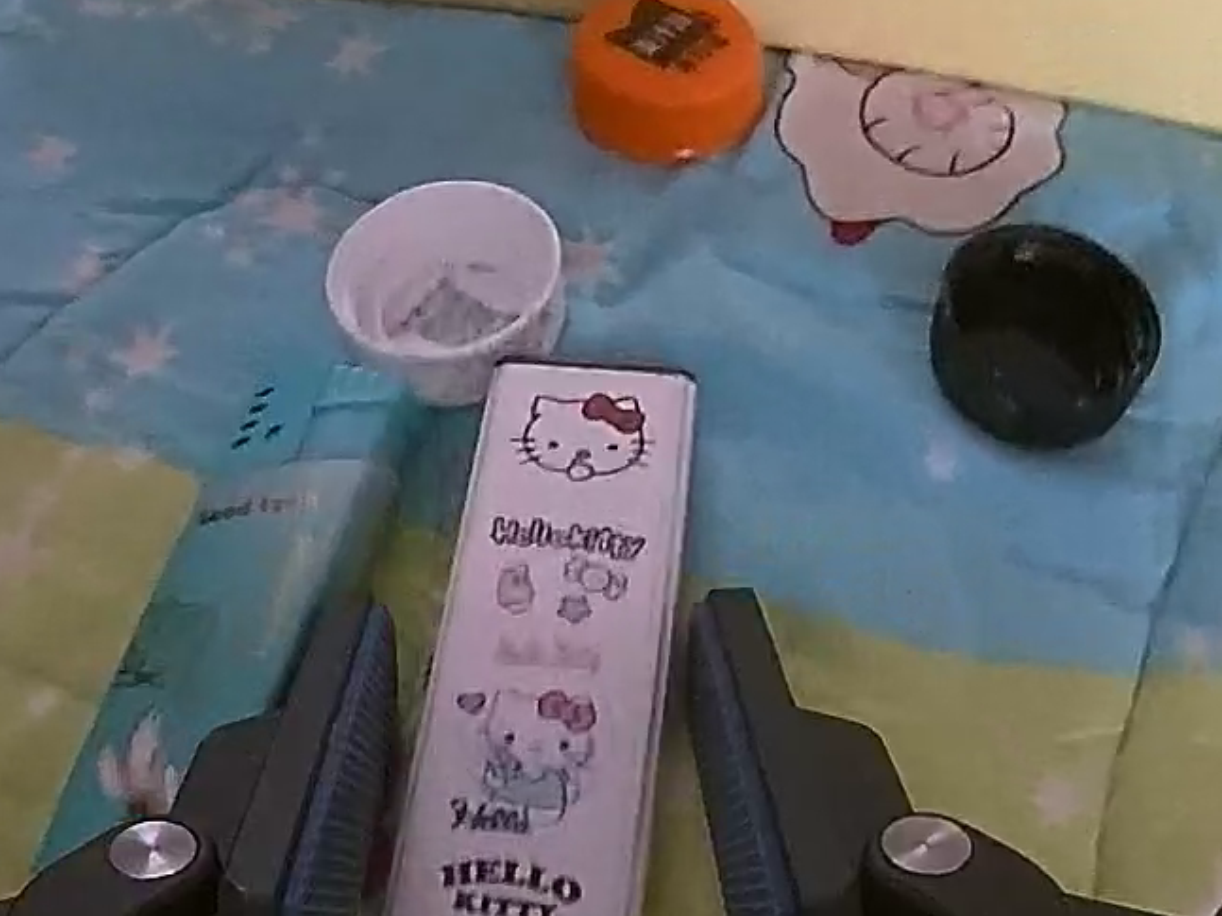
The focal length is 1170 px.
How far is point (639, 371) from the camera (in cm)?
15.0
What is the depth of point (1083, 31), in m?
0.17
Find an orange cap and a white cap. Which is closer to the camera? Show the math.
Orange cap: pixel (665, 68), depth ≈ 17.2 cm
White cap: pixel (442, 291), depth ≈ 14.9 cm
Comparison: 14.9 < 17.2
Answer: white cap
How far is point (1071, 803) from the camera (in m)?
0.11
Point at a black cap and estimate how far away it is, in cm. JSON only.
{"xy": [1039, 335], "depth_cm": 14.2}
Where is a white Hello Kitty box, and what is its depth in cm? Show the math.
Position in the image: (550, 690)
Opposite edges: (427, 678), (663, 712)
Apparent size = sqrt((663 - 427)^2 + (712 - 678)^2) = 238 px
Physical size ≈ 2.4 cm
Depth = focal length * physical size / apparent size = 1170 * 2.4 / 238 = 11.8 cm
